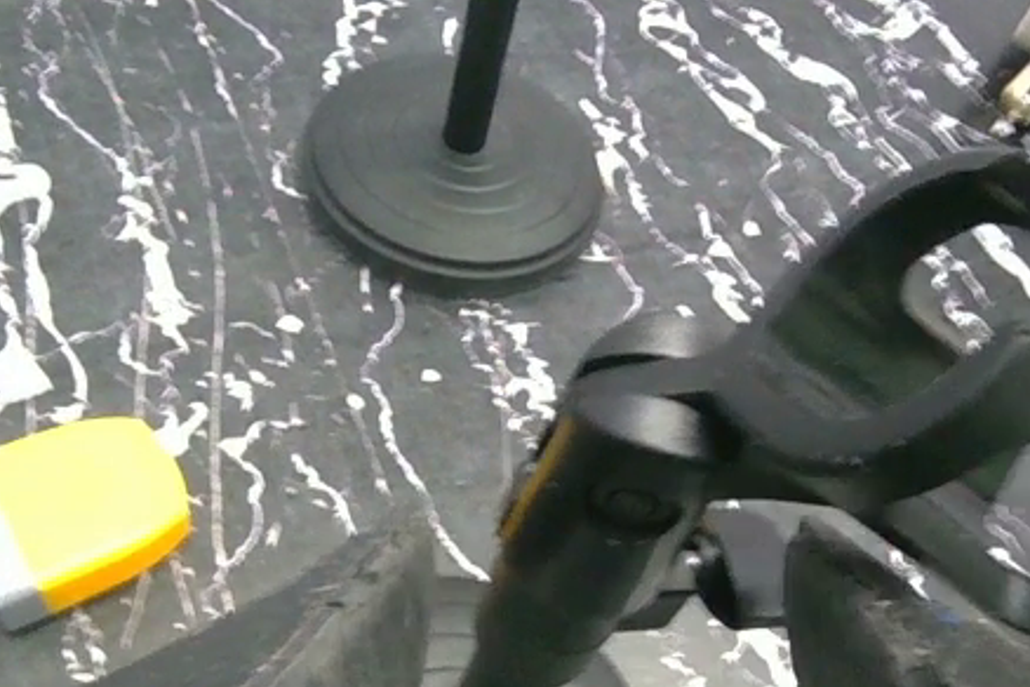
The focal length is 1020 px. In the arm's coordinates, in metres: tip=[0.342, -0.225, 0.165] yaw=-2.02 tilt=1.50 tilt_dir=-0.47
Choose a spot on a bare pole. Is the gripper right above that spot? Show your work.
Bare pole: pixel (490, 50)
Spot straight below the gripper: (604, 533)
Offset right in the image ≈ -0.019 m
Offset up in the image ≈ 0.216 m
Image right, in the arm's axes = (cos(yaw), sin(yaw)) = (cos(-2.02), sin(-2.02)) = (-0.434, -0.901)
Image up, in the arm's axes = (-sin(yaw), cos(yaw)) = (0.901, -0.434)
Move = offset right × image right + offset up × image up = -0.019 × (-0.434, -0.901) + 0.216 × (0.901, -0.434) = (0.203, -0.077) m
Goal = tip + move = (0.342, -0.225) + (0.203, -0.077) = (0.545, -0.302) m
Length of the move = √(0.203² + (-0.077)²) = 0.217 m
Lined up (within 0.02 m)? 0.217 ≥ 0.02, so no
